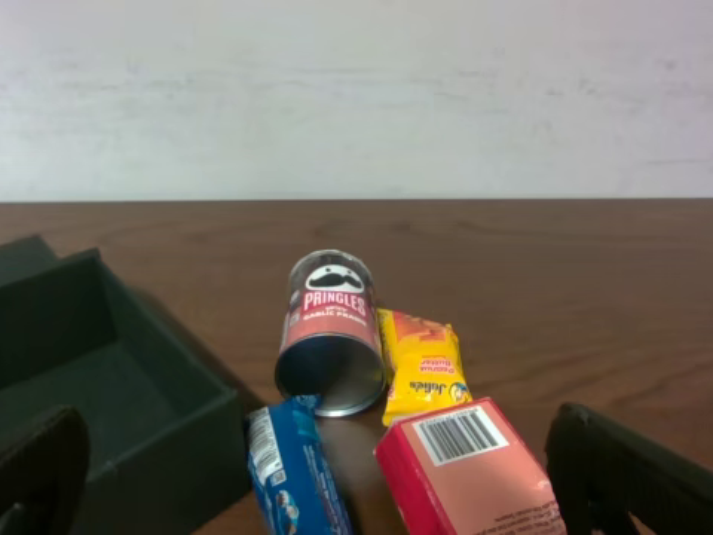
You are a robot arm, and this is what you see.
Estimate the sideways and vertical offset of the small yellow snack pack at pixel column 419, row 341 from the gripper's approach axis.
right by 7.4cm, down by 11.6cm
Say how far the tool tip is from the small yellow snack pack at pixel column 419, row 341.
25.3cm
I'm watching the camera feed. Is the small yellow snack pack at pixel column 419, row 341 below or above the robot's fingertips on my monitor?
above
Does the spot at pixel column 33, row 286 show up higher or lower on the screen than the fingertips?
higher
